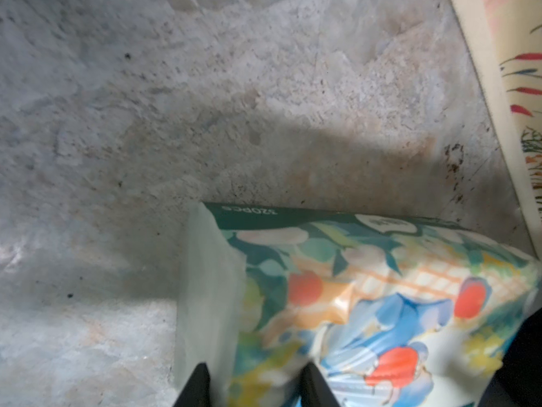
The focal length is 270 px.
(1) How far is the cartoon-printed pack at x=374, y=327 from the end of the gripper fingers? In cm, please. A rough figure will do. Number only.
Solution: 4
